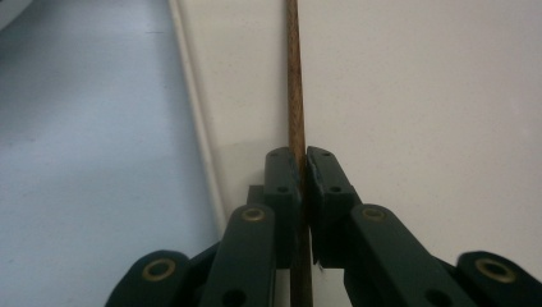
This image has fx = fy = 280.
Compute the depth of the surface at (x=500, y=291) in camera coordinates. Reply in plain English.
Along the camera's viewing axis, the surface at (x=500, y=291) is 51 mm out.

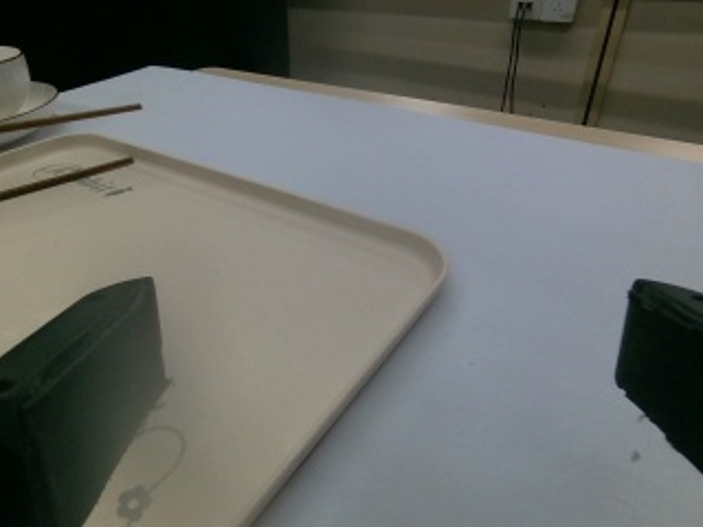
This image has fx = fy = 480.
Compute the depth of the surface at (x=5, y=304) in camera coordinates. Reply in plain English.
Along the camera's viewing axis, the surface at (x=5, y=304) is 245 mm out.

